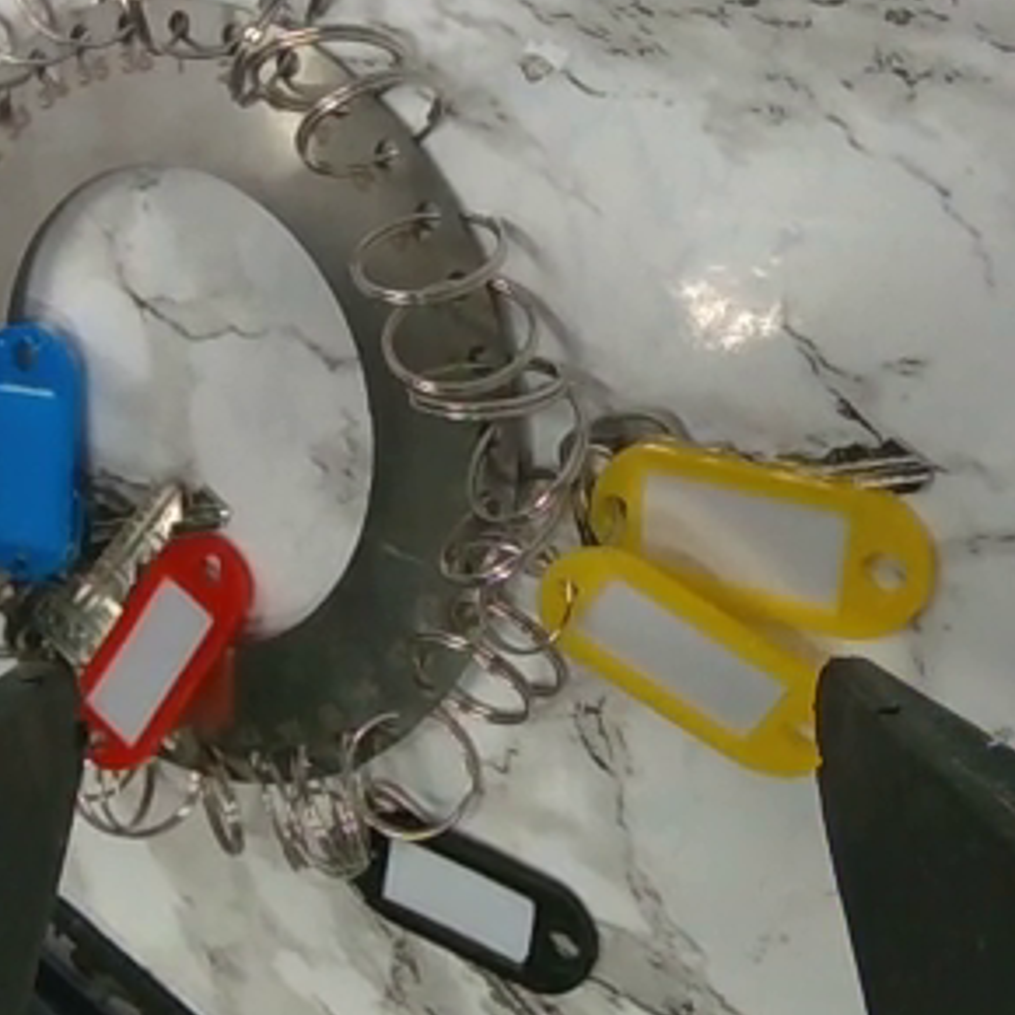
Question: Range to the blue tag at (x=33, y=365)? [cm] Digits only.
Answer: 25.8

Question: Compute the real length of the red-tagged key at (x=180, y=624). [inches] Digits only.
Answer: 1.9

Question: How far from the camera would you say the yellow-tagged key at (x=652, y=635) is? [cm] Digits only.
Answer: 19.5

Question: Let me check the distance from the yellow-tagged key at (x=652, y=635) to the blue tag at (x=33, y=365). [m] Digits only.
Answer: 0.134

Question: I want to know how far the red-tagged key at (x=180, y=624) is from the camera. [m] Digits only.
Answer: 0.253

